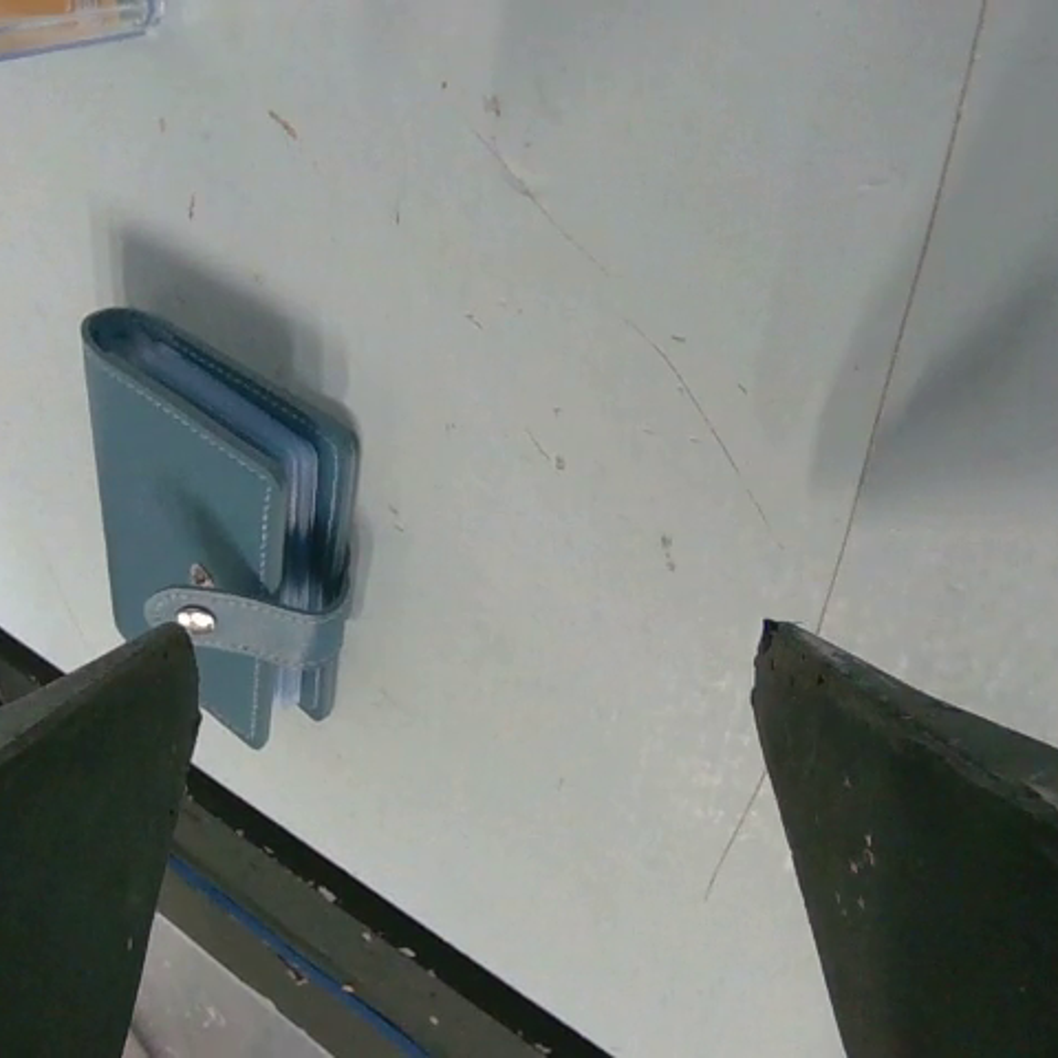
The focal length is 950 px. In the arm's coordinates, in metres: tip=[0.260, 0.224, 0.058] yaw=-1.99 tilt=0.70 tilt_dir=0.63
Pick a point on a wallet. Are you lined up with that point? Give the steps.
Wallet: pixel (225, 461)
Spot straight below the gripper: (618, 518)
Error right in the image ≈ -0.087 m
Error up in the image ≈ -0.006 m (as if seen from straight overhead; perspective puts the point's pixel above the landing spot)
Image right, in the arm's axes = (cos(yaw), sin(yaw)) = (cos(-1.99), sin(-1.99)) = (-0.407, -0.913)
Image up, in the arm's axes = (-sin(yaw), cos(yaw)) = (0.913, -0.407)
Move = error right × image right + error up × image up = -0.087 × (-0.407, -0.913) + (-0.006) × (0.913, -0.407) = (0.030, 0.082) m
Goal = tip + move = (0.260, 0.224) + (0.030, 0.082) = (0.290, 0.306) m
Length of the move = √(0.030² + 0.082²) = 0.087 m
Lined up (within 0.02 m)? 0.087 ≥ 0.02, so no
